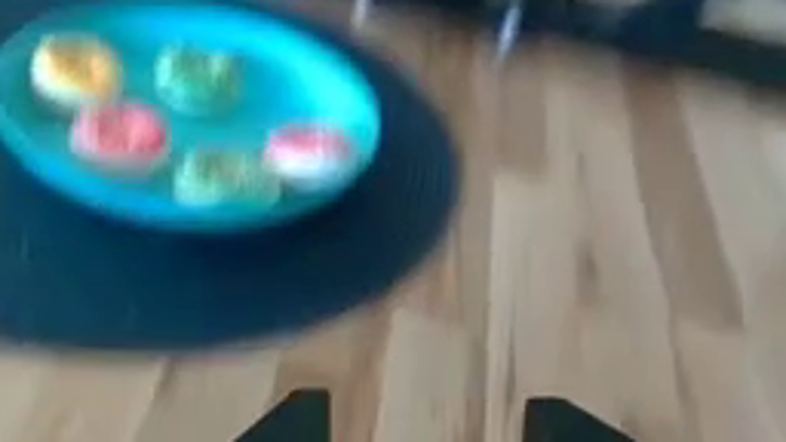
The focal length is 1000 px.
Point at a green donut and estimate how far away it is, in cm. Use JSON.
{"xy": [198, 69], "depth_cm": 56.7}
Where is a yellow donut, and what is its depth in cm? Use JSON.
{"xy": [75, 65], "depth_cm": 53.9}
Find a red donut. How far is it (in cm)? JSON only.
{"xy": [121, 139], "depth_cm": 49.4}
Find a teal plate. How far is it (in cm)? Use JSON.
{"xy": [305, 84], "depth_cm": 57.8}
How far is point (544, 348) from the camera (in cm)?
46.1
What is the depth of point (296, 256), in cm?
47.7
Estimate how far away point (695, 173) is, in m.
0.620
